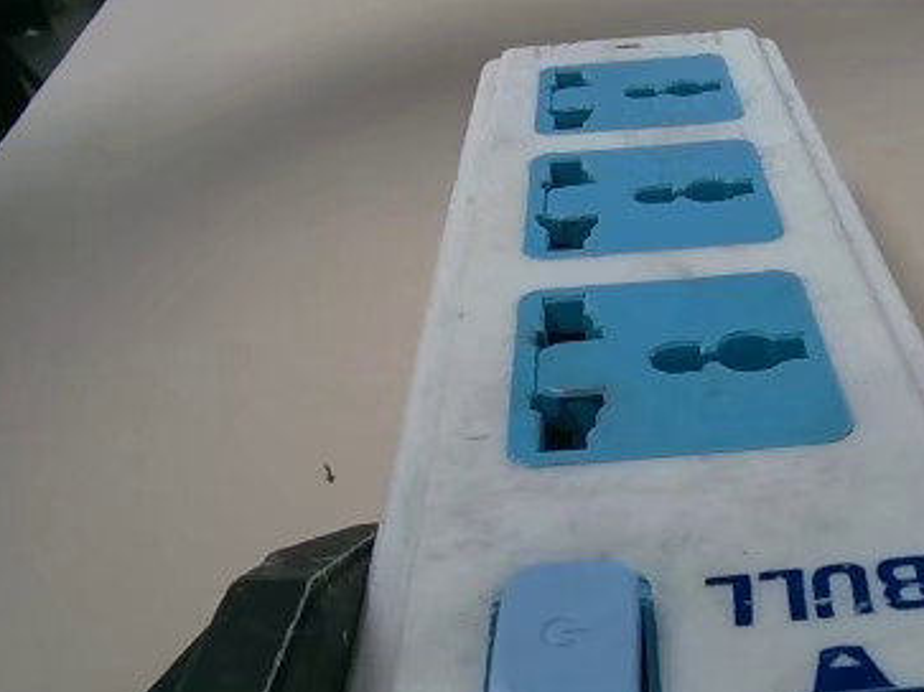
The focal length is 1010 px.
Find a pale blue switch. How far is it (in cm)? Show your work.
Pixel: (566, 644)
Edge pixels: (490, 670), (642, 670)
Span in pixels = 642 - 490 = 152 px
Actual span ~ 1.0 cm
Distance from the camera = focal length * actual span / span in pixels = 1010 * 1.0 / 152 = 6.6 cm
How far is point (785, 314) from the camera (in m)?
0.107
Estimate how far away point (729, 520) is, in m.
0.082
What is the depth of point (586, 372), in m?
0.102
